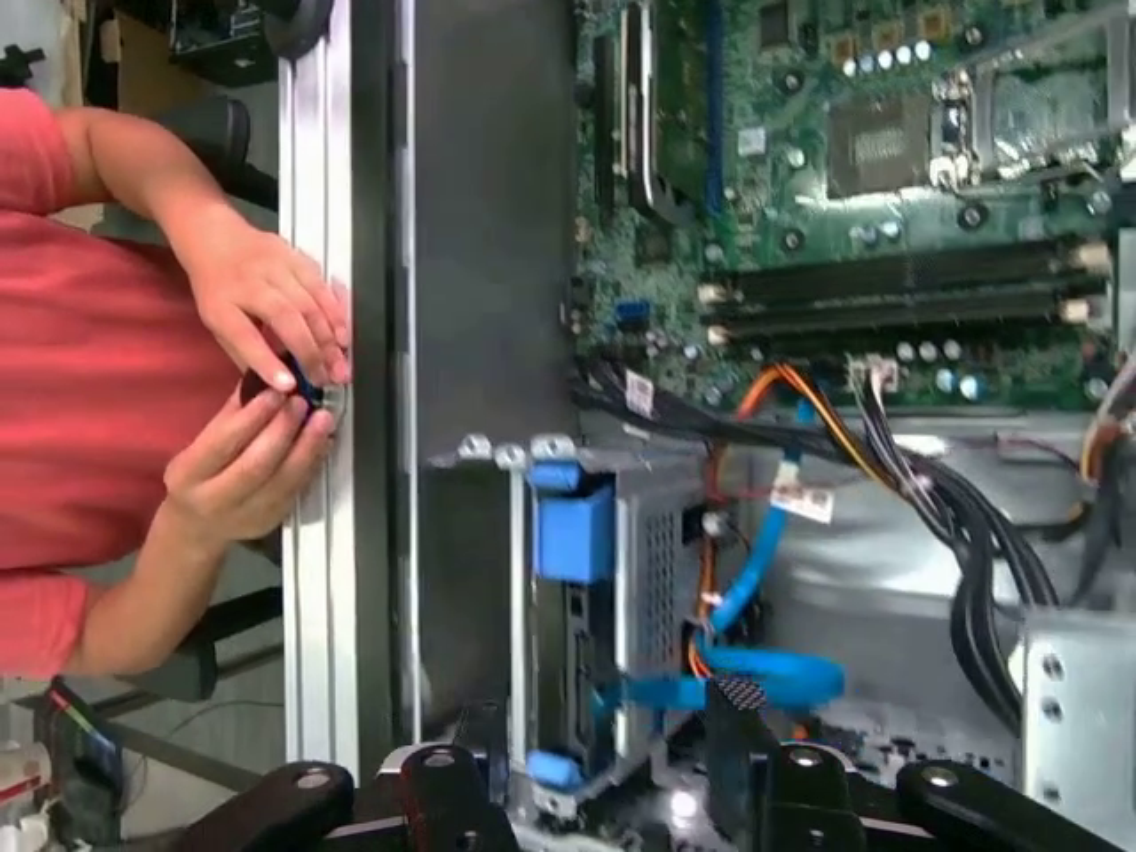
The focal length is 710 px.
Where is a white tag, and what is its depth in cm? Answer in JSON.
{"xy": [803, 501], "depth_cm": 29.2}
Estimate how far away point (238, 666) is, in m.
1.364
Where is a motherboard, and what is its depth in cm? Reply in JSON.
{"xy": [835, 187], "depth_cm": 32.3}
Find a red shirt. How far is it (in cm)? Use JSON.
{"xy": [116, 373], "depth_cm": 65.8}
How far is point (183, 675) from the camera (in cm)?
74.2
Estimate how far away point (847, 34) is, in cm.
31.9
